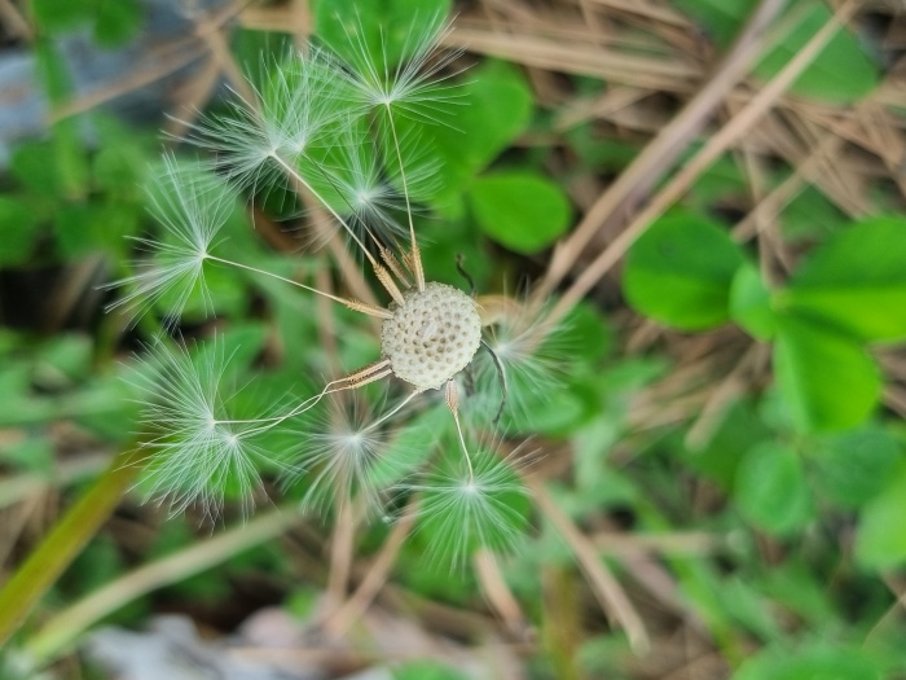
### Nearer to camera: the dotted seed head surface, or the dry straw stem seen at x=154, y=579?
A) the dotted seed head surface
B) the dry straw stem
A)

### Distance, the dotted seed head surface seen at x=431, y=336 to the dry straw stem seen at x=154, y=579?
A) 57 mm
B) 125 mm
A)

